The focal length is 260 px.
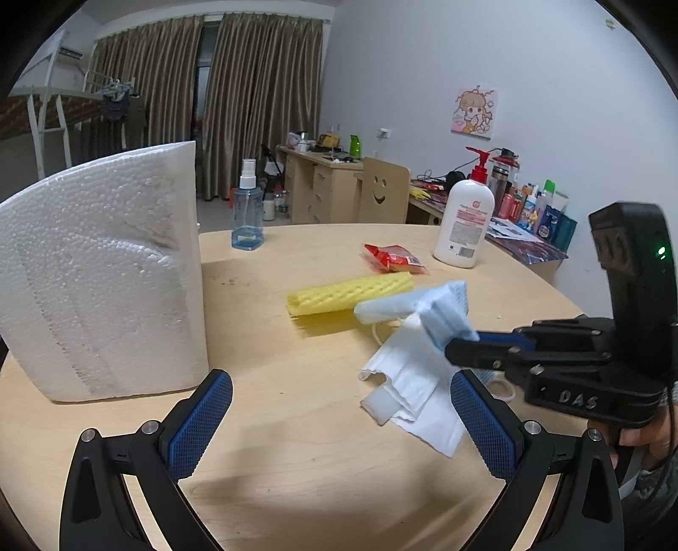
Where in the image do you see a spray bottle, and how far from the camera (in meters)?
(247, 212), 0.325 meters

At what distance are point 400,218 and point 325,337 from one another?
2.607 feet

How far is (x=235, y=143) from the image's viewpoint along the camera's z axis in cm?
272.2

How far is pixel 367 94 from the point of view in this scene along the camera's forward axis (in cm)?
189.3

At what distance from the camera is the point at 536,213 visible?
81.4cm

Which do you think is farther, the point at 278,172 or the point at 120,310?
the point at 278,172

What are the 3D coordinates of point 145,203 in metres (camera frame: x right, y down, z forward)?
(-0.087, -0.040, 0.087)

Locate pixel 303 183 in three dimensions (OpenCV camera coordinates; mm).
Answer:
(-342, -1025, 2257)

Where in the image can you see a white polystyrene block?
[102,271]

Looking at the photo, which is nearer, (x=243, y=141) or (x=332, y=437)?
(x=332, y=437)

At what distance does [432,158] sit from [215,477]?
5.740ft

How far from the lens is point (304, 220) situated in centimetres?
247.7

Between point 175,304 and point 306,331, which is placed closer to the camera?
point 175,304

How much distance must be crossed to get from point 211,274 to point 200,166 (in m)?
3.518

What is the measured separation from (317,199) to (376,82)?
1.277 metres

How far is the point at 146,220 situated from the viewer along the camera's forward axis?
91mm

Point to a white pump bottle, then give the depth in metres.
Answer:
(464, 216), 0.356 metres

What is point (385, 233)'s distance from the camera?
1.573ft

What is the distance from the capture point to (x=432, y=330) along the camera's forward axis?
16.2 centimetres

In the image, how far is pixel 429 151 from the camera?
1423 mm
